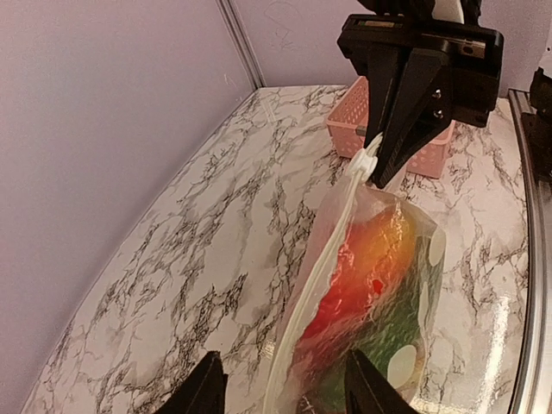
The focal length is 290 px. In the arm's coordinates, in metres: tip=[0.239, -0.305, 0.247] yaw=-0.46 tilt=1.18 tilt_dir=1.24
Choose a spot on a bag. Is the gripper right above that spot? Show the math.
Bag: at (365, 295)
Where the gripper would land: (349, 402)
Offset right in the picture ≈ 0.032 m
Offset up in the picture ≈ 0.041 m
Picture right, in the arm's axes = (cos(yaw), sin(yaw)) = (cos(-0.46), sin(-0.46)) = (0.896, -0.444)
Picture up, in the arm's axes = (-sin(yaw), cos(yaw)) = (0.444, 0.896)
Move = offset right · picture right + offset up · picture up = 0.032 · (0.896, -0.444) + 0.041 · (0.444, 0.896) = (0.047, 0.023) m
Target = tip + move = (0.239, -0.305) + (0.047, 0.023) = (0.286, -0.282) m
Distance to move = √(0.047² + 0.023²) = 0.052 m
Lined up (within 0.02 m)? 0.052 ≥ 0.02, so no
